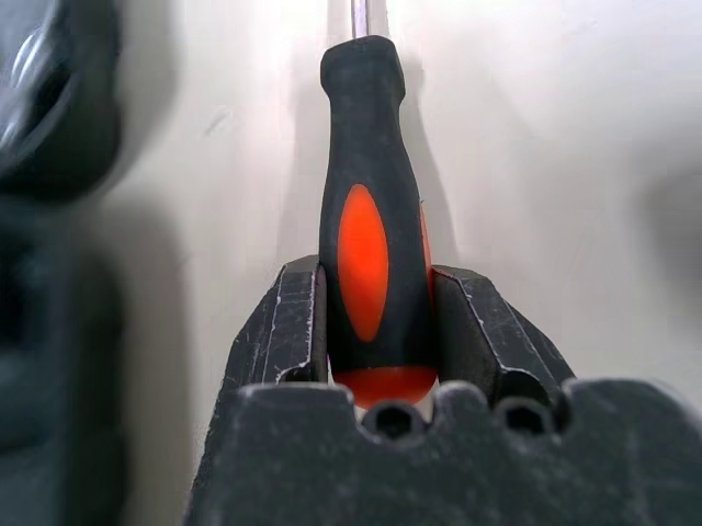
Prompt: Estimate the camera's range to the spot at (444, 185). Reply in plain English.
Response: It's roughly 11.4cm from the lens.

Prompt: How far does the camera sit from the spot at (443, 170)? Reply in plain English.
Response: It's roughly 11.6cm from the lens.

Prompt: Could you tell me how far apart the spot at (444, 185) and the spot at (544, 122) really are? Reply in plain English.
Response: 3.5cm

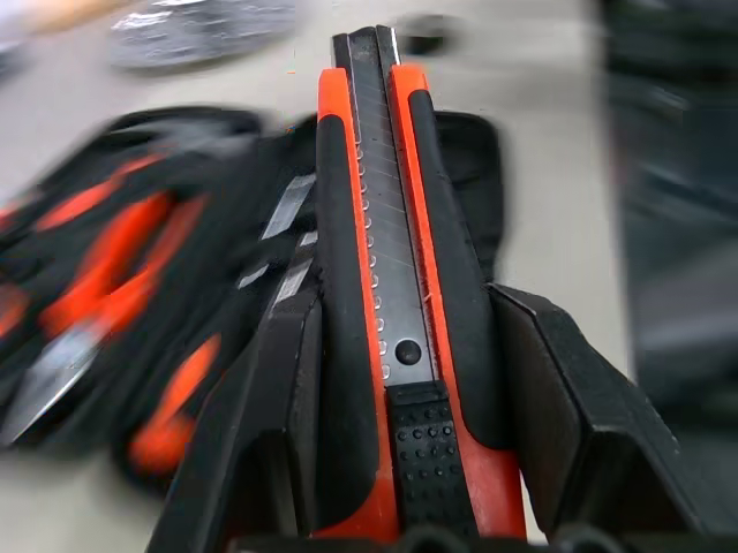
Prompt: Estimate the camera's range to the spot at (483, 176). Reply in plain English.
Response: It's roughly 24.5cm from the lens.

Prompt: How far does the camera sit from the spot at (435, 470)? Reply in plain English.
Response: It's roughly 7.2cm from the lens.

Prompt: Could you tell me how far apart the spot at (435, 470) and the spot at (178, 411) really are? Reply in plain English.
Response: 12.6cm

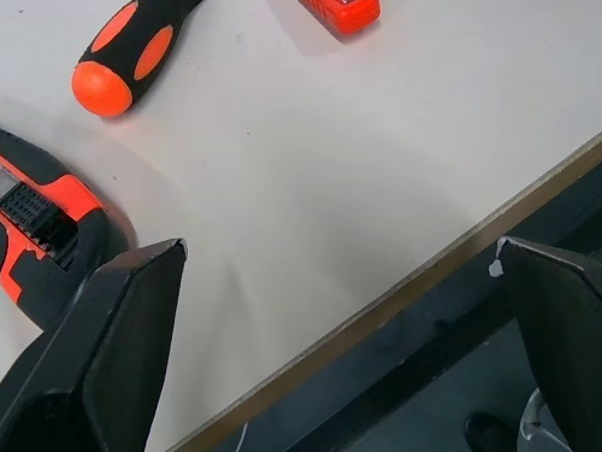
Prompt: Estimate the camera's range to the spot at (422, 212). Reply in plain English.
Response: It's roughly 13.2cm from the lens.

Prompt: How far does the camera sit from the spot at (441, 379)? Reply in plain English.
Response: It's roughly 79.1cm from the lens.

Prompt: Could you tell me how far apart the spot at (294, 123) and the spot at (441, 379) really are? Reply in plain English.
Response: 73.8cm

